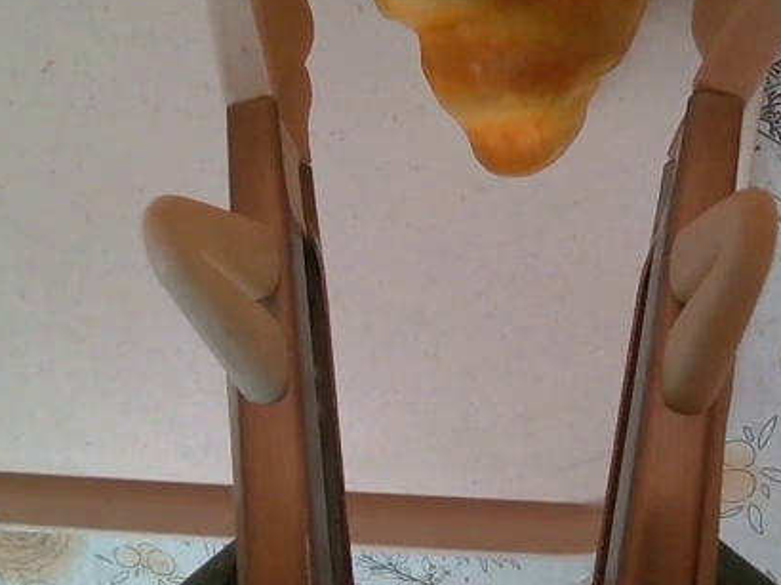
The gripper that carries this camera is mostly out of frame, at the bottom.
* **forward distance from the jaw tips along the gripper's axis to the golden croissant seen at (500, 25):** 5.7 centimeters
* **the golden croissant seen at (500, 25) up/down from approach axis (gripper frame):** up 6.0 centimeters
